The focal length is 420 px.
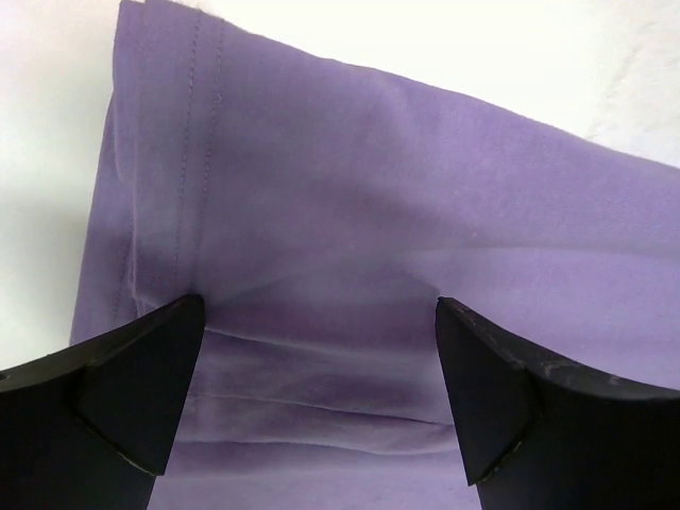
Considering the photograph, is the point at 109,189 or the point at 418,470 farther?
the point at 418,470

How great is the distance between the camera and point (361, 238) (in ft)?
0.477

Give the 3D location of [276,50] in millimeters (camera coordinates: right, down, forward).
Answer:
(-17, -62, 124)

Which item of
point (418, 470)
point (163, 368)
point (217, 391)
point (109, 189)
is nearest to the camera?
point (163, 368)

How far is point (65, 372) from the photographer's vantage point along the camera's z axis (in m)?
0.080

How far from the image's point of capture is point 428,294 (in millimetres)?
157

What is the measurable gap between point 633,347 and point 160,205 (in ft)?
0.633

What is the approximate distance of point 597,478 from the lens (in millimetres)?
61

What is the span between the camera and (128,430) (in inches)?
3.87

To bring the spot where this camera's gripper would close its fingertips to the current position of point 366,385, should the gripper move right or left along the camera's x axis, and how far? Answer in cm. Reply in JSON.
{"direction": "right", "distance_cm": 1.9}

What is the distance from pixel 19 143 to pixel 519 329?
18.9 cm

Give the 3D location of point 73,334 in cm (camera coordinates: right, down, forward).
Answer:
(-9.6, 2.8, 15.4)

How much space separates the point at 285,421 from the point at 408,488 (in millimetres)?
74

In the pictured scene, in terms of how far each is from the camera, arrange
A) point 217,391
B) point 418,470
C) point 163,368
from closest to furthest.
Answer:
1. point 163,368
2. point 217,391
3. point 418,470

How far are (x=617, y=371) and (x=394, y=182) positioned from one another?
0.131 m

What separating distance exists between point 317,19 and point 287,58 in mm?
15

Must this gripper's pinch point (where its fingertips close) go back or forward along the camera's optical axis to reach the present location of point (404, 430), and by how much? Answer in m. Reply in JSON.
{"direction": "forward", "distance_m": 0.028}

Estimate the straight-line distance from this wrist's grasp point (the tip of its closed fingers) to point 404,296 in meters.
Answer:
0.033

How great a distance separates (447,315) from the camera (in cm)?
13.3

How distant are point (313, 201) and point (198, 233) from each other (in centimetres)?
4.0

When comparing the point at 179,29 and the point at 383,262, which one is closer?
the point at 179,29

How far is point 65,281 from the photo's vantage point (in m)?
0.150

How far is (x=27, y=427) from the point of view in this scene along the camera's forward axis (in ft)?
0.218

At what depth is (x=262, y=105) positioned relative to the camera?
0.419 ft

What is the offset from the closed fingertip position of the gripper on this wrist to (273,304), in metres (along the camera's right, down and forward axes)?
(-0.016, 0.000, 0.003)

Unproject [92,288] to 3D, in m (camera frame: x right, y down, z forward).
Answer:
(-0.086, 0.011, 0.150)
